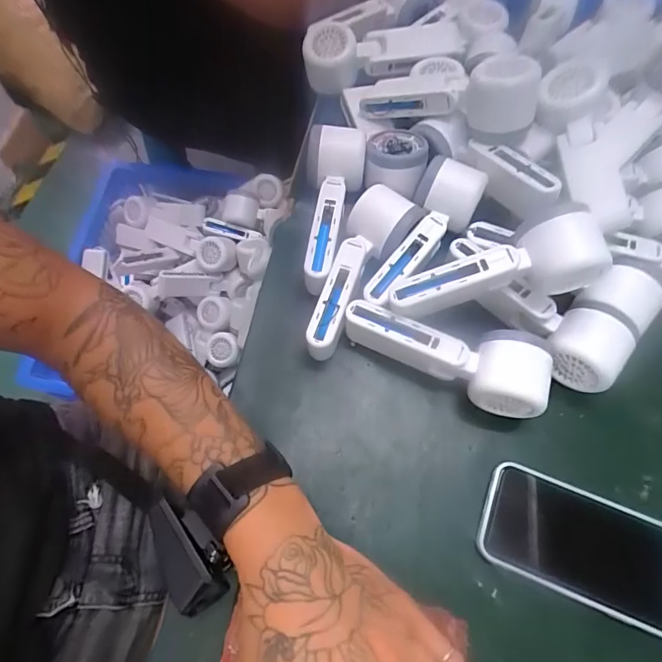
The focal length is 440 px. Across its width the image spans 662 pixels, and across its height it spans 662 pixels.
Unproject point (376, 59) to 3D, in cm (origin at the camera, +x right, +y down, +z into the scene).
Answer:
(4.6, -27.5, 44.9)

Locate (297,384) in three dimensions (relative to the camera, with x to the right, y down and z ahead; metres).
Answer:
(-0.028, 0.046, 0.379)

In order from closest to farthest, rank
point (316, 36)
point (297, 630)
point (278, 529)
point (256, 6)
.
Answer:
point (297, 630), point (278, 529), point (316, 36), point (256, 6)

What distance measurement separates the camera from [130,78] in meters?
0.774

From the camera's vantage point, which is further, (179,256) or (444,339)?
(179,256)

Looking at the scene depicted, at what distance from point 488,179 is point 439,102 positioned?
0.276 ft

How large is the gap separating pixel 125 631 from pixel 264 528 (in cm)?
25.5

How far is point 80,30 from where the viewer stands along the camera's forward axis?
74.2 centimetres

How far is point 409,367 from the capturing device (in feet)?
1.244

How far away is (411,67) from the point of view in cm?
45.8

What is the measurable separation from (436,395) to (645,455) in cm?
17.2

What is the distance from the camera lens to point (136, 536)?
428 millimetres

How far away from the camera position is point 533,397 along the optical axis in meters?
0.324

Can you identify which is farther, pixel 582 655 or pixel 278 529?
pixel 582 655

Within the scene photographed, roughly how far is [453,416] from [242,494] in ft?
0.614

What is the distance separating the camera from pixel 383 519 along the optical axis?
33.8 centimetres

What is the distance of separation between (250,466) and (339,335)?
0.457ft

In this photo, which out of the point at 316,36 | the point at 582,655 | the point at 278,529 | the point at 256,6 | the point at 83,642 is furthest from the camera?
the point at 256,6

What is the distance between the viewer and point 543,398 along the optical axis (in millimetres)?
326

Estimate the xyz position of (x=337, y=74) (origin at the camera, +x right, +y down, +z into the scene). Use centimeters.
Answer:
(0.7, -27.8, 48.1)

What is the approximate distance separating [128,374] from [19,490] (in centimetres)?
15.0

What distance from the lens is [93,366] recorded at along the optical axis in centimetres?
31.0
